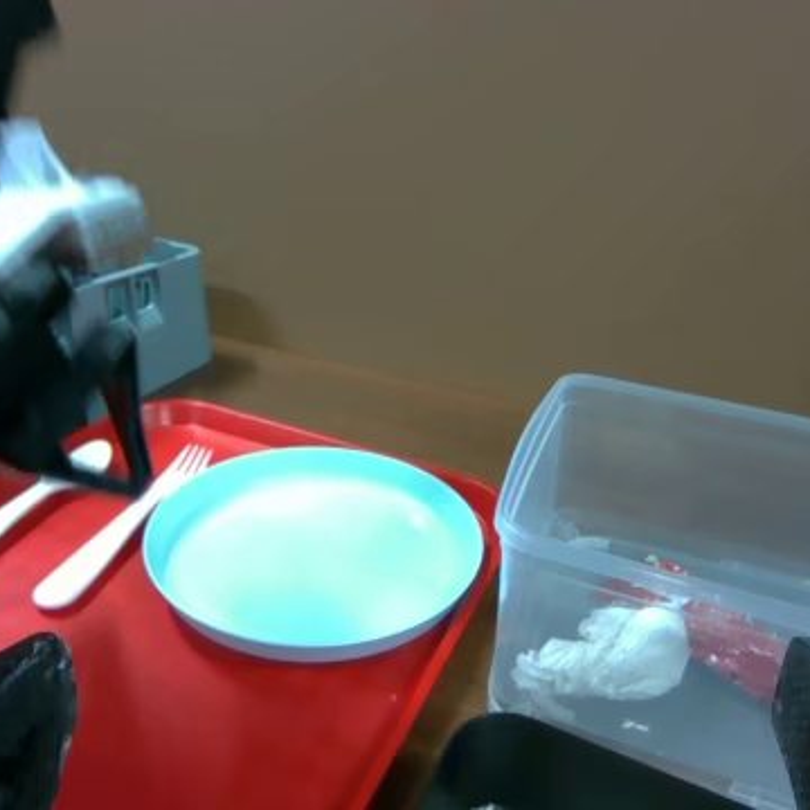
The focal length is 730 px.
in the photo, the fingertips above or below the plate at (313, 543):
below
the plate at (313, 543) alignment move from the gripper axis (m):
left 0.07, then down 0.18
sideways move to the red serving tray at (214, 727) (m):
left 0.09
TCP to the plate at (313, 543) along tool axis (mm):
274
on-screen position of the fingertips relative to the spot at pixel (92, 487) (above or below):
below
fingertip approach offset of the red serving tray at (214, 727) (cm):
15
